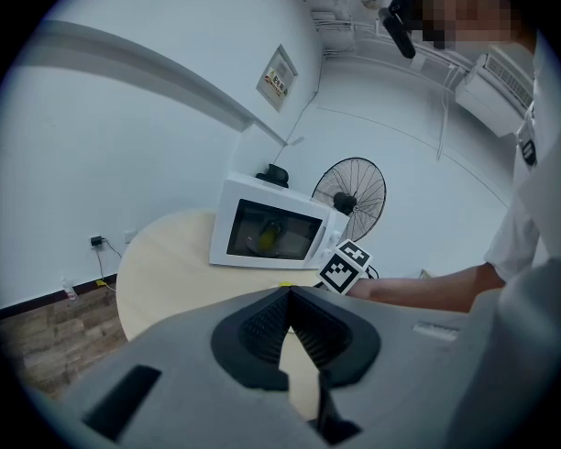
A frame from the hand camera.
Q: Compute the depth of pixel (284,123) in camera coordinates.
1) 12 in
2) 32 in
3) 53 in
4) 19 in
A: 3
Q: Where along the depth axis is pixel (301,126), counting from the camera?
1) 127 in
2) 61 in
3) 29 in
A: 2
Q: Would you say pixel (203,103) lies more than 70 in from where the camera is?
1) Yes
2) No
A: 2
Q: Based on this photo, what's the distance between pixel (301,126) and pixel (216,115)?
1) 44 in
2) 25 in
A: 1
Q: Camera distance of pixel (180,195)?
1) 6 in
2) 11 in
3) 20 in
4) 38 in
A: 4
Q: Check whether the distance from the camera to pixel (347,176) exceeds 19 in.
1) No
2) Yes
A: 2
Q: Find the depth of pixel (216,115).
1) 34 in
2) 16 in
A: 1
